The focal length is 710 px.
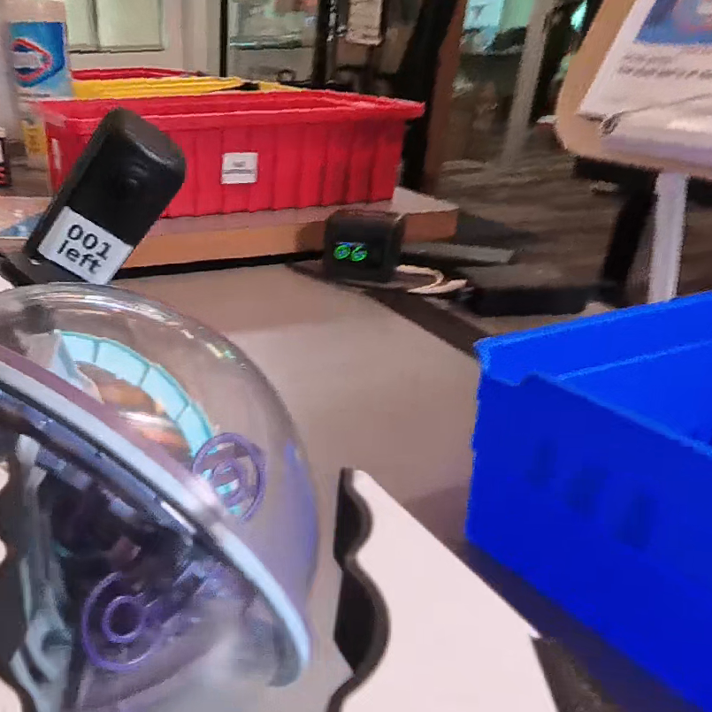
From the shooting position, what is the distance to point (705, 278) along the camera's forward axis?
368.7 cm

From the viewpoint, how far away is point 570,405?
12.25 inches

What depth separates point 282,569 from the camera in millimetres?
169

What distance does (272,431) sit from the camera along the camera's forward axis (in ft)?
0.633

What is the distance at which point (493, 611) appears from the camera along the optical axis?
0.314 feet

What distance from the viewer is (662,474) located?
0.283 metres

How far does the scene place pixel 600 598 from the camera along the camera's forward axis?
317 mm
